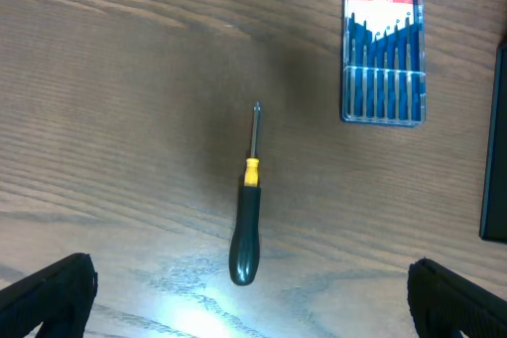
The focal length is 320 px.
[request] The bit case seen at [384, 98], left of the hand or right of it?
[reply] right
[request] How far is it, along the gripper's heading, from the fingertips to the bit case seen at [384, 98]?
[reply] ~20.5cm
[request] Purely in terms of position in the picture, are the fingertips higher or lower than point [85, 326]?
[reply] higher
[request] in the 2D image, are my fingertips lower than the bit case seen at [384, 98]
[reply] yes
